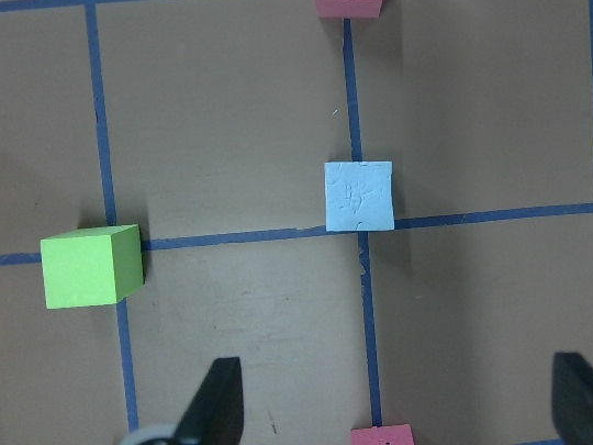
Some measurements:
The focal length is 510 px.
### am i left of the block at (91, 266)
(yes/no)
No

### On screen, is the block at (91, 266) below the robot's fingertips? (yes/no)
No

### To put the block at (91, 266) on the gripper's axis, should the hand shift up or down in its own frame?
Down

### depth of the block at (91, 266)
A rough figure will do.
43 centimetres

